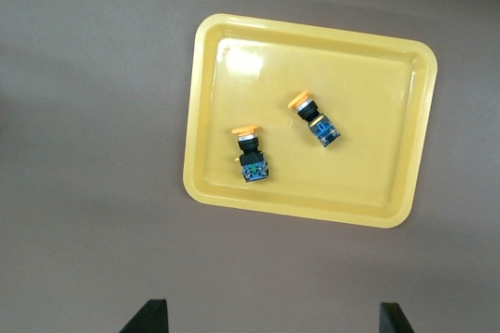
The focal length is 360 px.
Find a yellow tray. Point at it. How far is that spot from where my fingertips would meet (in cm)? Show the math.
Where the fingertips would meet: pixel (277, 310), depth ≈ 16.4 cm
Yellow tray: pixel (369, 81), depth ≈ 52.3 cm
Forward = object depth - fingertip depth = 52.3 - 16.4 = 35.9 cm
Right of the fingertips ≈ 11.1 cm
Down from the fingertips ≈ -20.0 cm
Total distance = √(forward² + right² + down²) = √(35.9² + 11.1² + (-20.0)²) = 42.6 cm
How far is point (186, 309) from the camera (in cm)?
58.4
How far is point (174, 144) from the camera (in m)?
0.543
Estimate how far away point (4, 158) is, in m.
0.549
